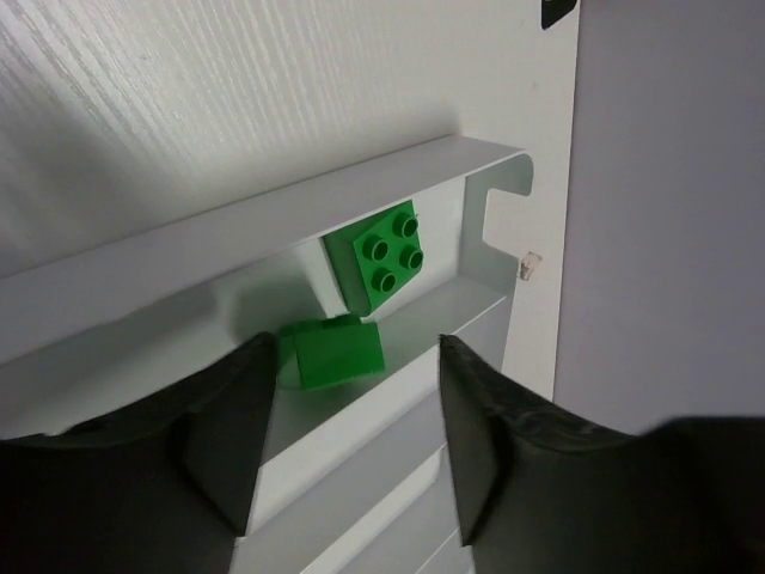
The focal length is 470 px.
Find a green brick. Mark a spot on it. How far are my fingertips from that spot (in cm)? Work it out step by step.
Where the fingertips would meet: at (356, 344), depth ≈ 14.9 cm
Green brick: at (375, 254), depth ≈ 17.7 cm
Ahead = object depth - fingertip depth = 17.7 - 14.9 = 2.8 cm
Right of the fingertips ≈ 0.6 cm
Down from the fingertips ≈ -3.1 cm
Distance = sqrt(ahead^2 + right^2 + down^2) = sqrt(2.8^2 + 0.6^2 + (-3.1)^2) = 4.2 cm
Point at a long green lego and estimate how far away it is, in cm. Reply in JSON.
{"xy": [325, 353], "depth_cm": 14.9}
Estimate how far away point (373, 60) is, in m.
0.17
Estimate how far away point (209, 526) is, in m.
0.09
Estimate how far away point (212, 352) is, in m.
0.16
